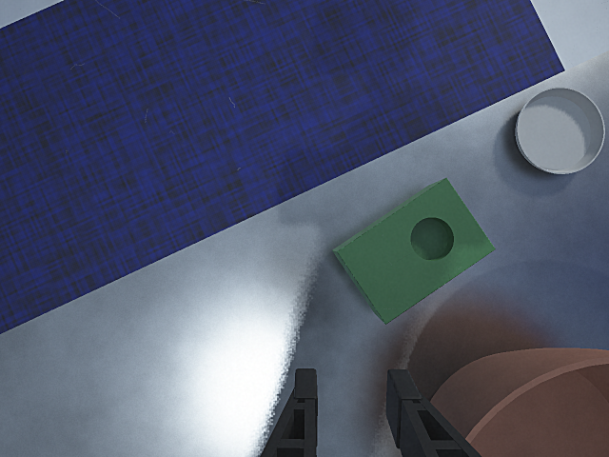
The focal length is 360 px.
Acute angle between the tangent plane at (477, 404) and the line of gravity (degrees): 9
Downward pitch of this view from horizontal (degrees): 88
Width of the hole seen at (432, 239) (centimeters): 3.0
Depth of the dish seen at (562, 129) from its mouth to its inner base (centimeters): 0.8
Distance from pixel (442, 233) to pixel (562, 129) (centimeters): 13.8
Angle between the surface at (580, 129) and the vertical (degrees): 90
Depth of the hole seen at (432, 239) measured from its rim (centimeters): 1.0
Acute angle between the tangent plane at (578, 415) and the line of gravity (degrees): 90
